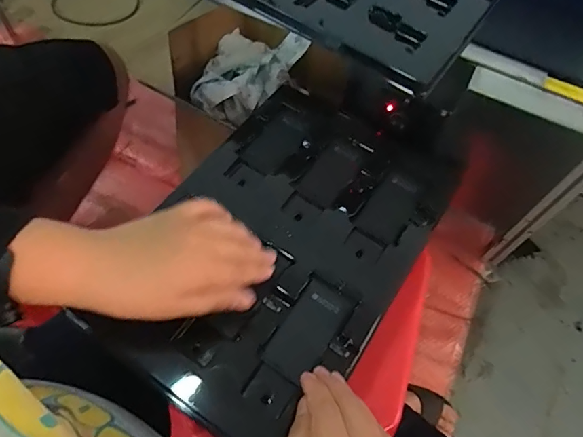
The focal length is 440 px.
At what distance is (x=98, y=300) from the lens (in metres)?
0.291

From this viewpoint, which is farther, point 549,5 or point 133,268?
point 549,5

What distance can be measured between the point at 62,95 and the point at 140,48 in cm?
100.9

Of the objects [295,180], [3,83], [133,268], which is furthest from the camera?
[3,83]

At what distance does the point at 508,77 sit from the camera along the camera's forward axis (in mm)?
402

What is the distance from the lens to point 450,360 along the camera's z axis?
103.3 cm

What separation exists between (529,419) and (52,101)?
116.3 cm

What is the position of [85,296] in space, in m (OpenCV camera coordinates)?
(-0.133, 0.050, 0.286)

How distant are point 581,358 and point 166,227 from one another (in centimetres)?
113.4

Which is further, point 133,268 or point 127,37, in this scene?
point 127,37

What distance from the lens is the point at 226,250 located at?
13.30 inches

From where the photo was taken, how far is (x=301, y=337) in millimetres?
373

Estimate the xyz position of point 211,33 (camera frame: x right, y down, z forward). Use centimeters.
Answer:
(-17.4, -40.3, 96.3)

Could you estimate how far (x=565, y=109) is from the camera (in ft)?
1.278

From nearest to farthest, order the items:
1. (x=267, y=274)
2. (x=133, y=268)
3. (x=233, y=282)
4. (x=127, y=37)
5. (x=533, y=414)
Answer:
(x=133, y=268) < (x=233, y=282) < (x=267, y=274) < (x=533, y=414) < (x=127, y=37)

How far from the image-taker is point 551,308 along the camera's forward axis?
109.0 centimetres

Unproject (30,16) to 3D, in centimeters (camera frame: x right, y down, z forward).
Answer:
(-91.2, -70.5, 154.9)

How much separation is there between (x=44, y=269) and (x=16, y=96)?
0.524 metres

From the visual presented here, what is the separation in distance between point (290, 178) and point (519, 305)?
3.040 ft

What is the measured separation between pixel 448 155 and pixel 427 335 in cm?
69.1

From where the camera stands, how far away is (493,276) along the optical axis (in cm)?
117.6

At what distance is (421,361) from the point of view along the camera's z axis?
1038 mm

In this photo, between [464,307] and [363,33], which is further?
[464,307]
